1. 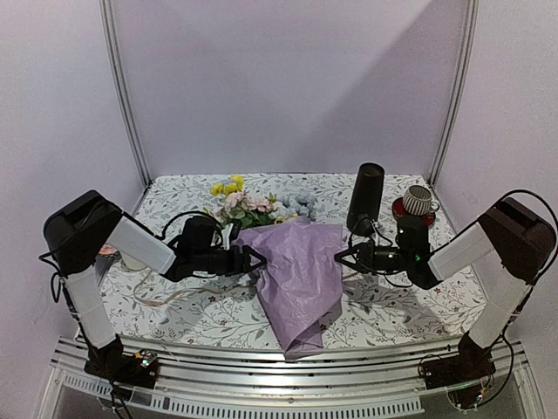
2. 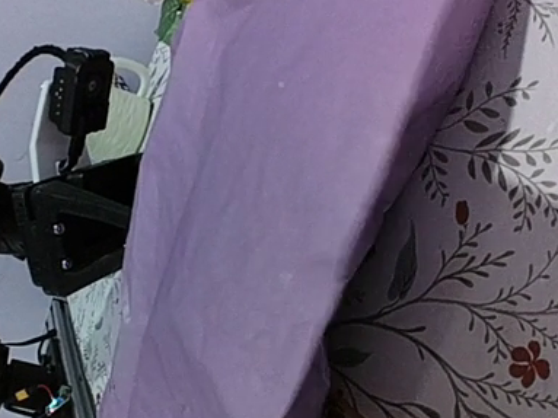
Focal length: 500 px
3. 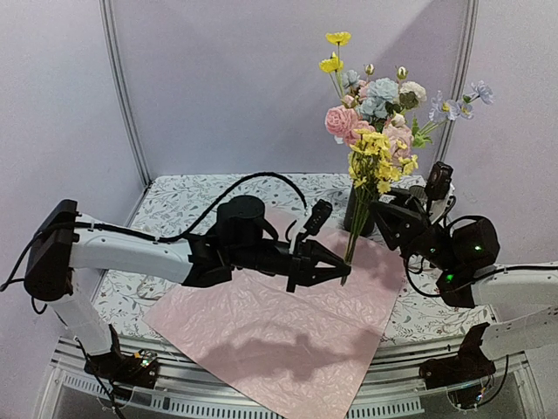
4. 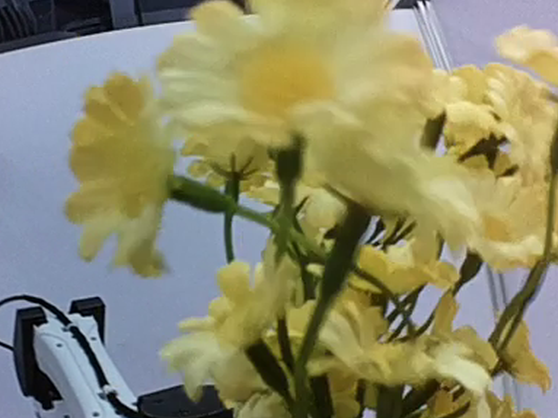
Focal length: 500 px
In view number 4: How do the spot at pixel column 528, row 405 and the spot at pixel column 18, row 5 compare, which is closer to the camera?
the spot at pixel column 528, row 405
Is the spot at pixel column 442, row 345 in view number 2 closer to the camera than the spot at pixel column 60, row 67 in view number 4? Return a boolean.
true
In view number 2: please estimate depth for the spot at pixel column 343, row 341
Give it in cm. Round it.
roughly 20 cm
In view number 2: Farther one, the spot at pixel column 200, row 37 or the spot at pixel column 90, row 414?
the spot at pixel column 90, row 414
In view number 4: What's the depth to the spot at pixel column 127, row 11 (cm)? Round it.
roughly 299 cm
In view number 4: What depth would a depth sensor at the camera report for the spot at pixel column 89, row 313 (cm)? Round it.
roughly 45 cm
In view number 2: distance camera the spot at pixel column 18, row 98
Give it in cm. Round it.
roughly 67 cm
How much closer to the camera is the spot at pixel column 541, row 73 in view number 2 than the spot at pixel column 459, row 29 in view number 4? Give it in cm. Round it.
75 cm
